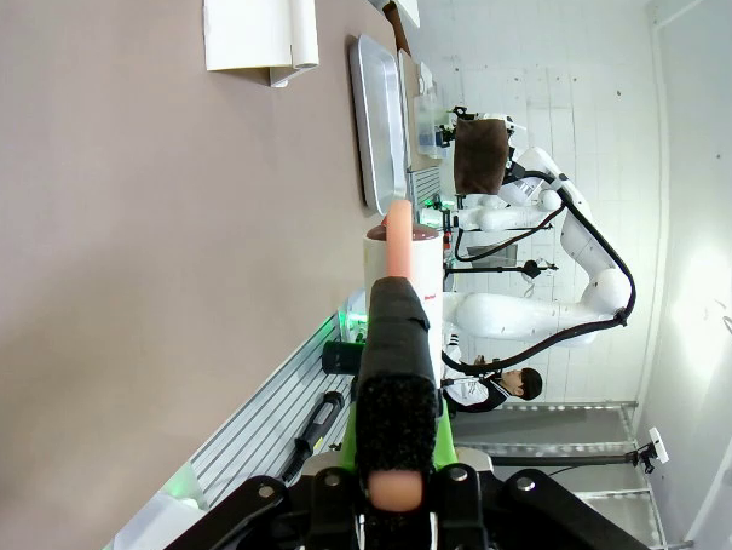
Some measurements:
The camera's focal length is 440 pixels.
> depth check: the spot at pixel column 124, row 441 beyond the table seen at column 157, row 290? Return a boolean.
false
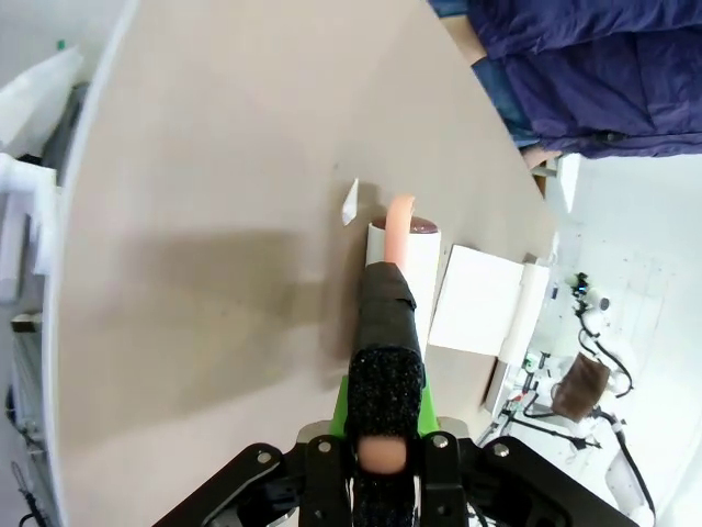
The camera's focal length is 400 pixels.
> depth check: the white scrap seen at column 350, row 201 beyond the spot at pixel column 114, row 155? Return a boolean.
true
